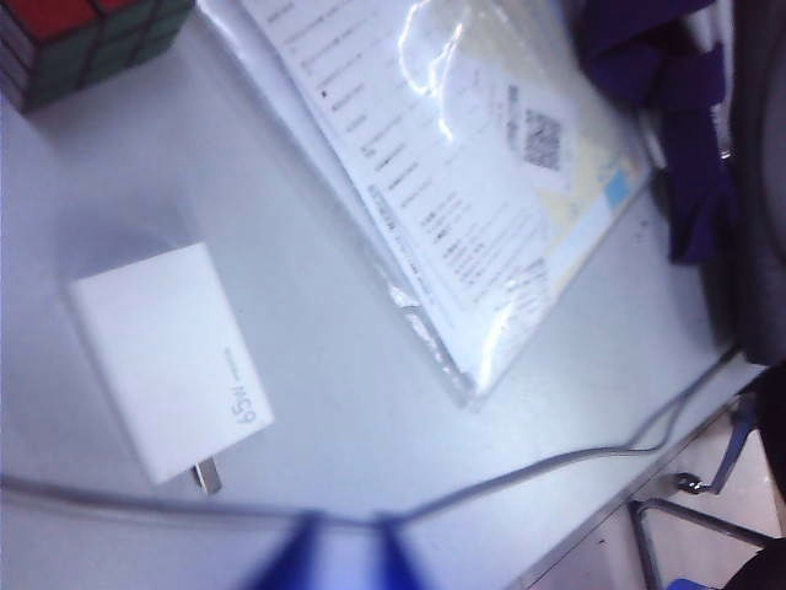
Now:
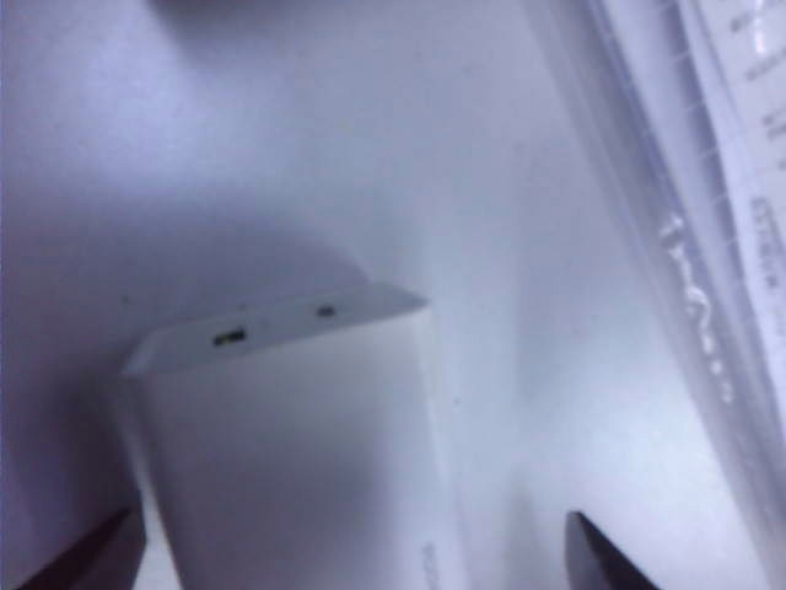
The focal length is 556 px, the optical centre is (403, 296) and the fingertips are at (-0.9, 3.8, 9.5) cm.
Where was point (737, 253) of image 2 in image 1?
[369, 213]
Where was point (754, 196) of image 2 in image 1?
[368, 185]
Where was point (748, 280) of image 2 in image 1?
[378, 226]
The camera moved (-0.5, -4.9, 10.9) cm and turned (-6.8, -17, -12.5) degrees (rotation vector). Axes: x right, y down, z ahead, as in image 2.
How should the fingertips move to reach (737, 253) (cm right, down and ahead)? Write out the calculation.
Same point in image 1: (369, 213)
Lens distortion: small
Without the rotation = (369, 213) rotated by (6.8, 17, 12.5) degrees = (564, 153)
Shift in x = 564 - 737 = -173 px
Pixels from centre = 564 - 403 = 161 px
Depth = (focal length * move right - pixels from centre * move ahead) / shift = (556 * (-0.5) - 161 * 10.9) / (-173) = (-278 - 1754.9) / (-173) = -2032.9 / (-173) = 11.8 cm
Right of the camera = (x - centre x) * depth / focal length = (737 - 403) * 11.8 / 556 = 7.1 cm
Down from the camera = (y - centre y) * depth / focal length = (253 - 296) * 11.8 / 556 = -0.9 cm
From the fingertips = (right, down, depth) - fingertips = (7.1, -0.9, 11.8) - (-0.9, 3.8, 9.5) = (8.0, -4.7, 2.3) cm
Between the fingers? no
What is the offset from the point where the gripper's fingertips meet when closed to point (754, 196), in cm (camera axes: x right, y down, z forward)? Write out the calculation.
Same point in image 1: (368, 185)
Lens distortion: small
Without the rotation = (368, 185) rotated by (6.8, 17, 12.5) degrees = (570, 123)
Shift in x = 570 - 754 = -184 px
Pixels from centre = 570 - 403 = 167 px
Depth = (focal length * move right - pixels from centre * move ahead) / shift = (556 * (-0.5) - 167 * 10.9) / (-184) = (-278 - 1820.3) / (-184) = -2098.3 / (-184) = 11.4 cm
Right of the camera = (x - centre x) * depth / focal length = (754 - 403) * 11.4 / 556 = 7.2 cm
Down from the camera = (y - centre y) * depth / focal length = (196 - 296) * 11.4 / 556 = -2.1 cm
From the fingertips = (right, down, depth) - fingertips = (7.2, -2.1, 11.4) - (-0.9, 3.8, 9.5) = (8.1, -5.9, 1.9) cm
Between the fingers? no
